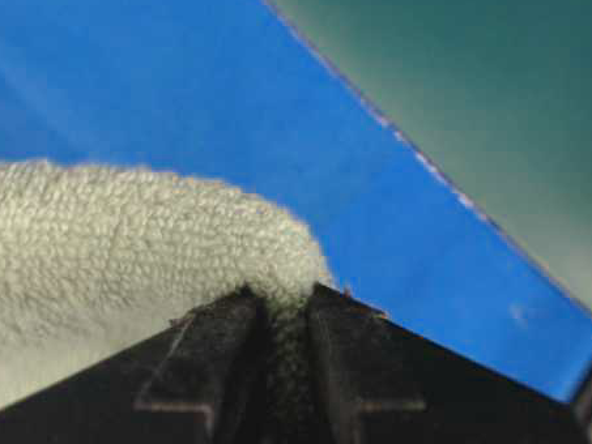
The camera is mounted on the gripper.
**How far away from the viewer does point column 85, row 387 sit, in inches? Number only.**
3.8

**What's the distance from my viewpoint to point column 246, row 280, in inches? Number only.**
5.7

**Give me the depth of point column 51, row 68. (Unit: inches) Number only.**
16.1

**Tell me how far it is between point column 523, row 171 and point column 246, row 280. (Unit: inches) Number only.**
12.1

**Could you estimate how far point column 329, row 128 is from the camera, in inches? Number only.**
18.2

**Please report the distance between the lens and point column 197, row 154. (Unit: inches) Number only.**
16.8

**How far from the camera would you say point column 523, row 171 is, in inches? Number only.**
16.7

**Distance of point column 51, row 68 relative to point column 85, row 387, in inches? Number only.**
13.4

